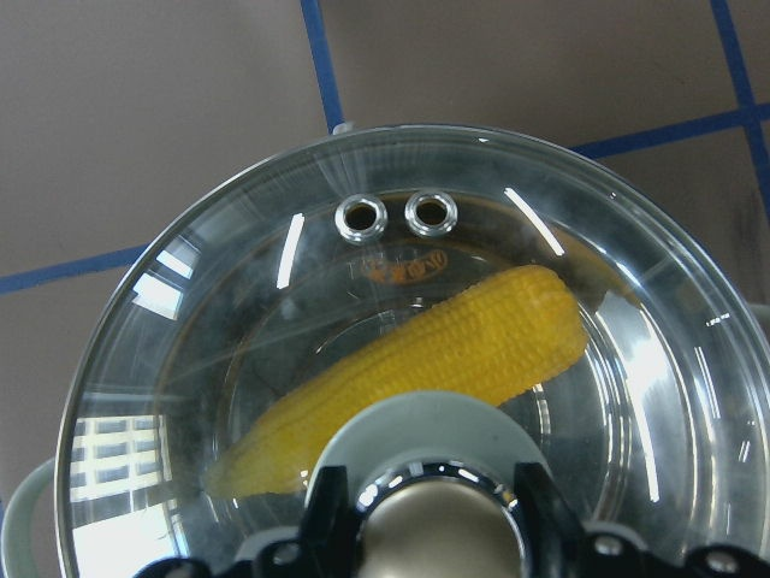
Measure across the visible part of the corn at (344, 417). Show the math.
Physical size ≈ 17.1 cm
Opposite edges: (206, 488), (574, 299)
Size in the image = √((574 − 206)² + (488 − 299)²) = 414 px
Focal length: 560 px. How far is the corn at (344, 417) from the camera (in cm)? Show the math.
Depth = focal length × physical size / size in the image = 560 × 17.1 / 414 = 23.1 cm
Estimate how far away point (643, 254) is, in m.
0.201
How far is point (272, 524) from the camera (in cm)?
24.4
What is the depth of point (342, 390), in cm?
23.2
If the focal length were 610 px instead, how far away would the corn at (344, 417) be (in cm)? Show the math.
Depth = focal length × physical size / size in the image = 610 × 17.1 / 414 = 25.2 cm
